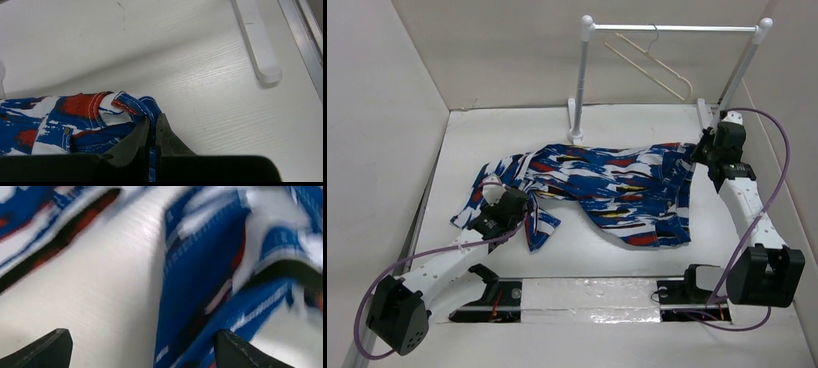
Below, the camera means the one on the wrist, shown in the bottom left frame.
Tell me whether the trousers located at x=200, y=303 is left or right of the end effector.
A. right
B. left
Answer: A
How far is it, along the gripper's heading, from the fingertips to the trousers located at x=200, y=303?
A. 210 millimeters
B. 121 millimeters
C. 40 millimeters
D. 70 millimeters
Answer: C
